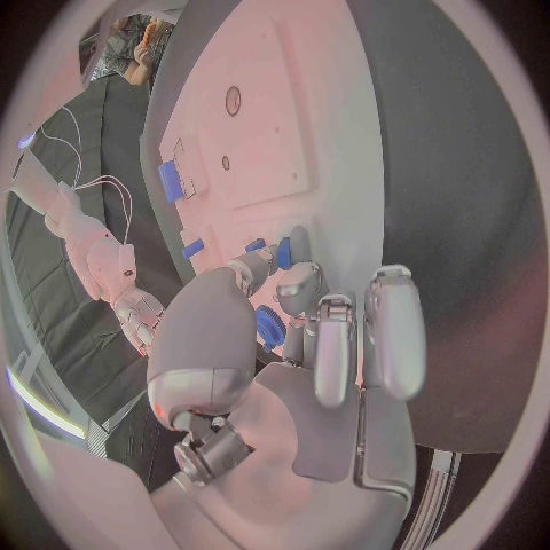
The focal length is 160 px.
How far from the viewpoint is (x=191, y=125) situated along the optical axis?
156 mm

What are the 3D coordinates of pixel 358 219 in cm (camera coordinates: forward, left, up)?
(9.7, -5.6, 3.2)

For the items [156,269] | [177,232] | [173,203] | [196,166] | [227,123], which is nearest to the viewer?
[227,123]

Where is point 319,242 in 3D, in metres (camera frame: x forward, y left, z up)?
(0.124, -0.034, 0.023)

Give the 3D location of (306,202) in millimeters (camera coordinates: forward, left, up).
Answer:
(116, -23, 47)

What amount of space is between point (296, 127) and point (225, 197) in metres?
0.108

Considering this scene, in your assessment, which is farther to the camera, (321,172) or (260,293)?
(260,293)

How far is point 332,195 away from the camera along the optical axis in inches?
3.95

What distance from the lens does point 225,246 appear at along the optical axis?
227 millimetres

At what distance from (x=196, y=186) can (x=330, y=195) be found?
0.569ft

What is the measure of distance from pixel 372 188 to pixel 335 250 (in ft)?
0.159

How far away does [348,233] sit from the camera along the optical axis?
10.5 centimetres

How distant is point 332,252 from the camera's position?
0.121 metres

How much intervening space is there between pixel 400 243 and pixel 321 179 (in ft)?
0.223

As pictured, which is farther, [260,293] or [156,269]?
[156,269]

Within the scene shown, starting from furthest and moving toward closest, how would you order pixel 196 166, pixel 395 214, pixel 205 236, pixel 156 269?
pixel 156 269, pixel 205 236, pixel 196 166, pixel 395 214

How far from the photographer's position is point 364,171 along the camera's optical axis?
80 mm

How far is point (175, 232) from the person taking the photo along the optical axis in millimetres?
404

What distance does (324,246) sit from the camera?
0.403ft

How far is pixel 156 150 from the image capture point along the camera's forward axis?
0.281m

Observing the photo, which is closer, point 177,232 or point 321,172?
point 321,172

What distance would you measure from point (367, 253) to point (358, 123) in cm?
7.1

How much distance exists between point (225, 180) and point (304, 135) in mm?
100
